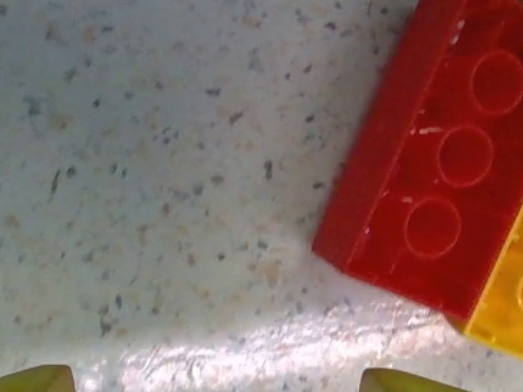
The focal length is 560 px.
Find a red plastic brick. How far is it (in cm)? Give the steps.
Location: (484, 72)
Edges: (384, 286), (518, 0)
Size in pixels = √((518 − 384)² + (286 − 0)²) = 316 px
True size ≈ 6.2 cm
Distance from the camera = focal length × true size ÷ size in pixels = 560 × 6.2 ÷ 316 = 11.0 cm
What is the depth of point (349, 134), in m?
0.131
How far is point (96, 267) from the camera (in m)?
0.127
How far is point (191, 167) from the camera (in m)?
0.127
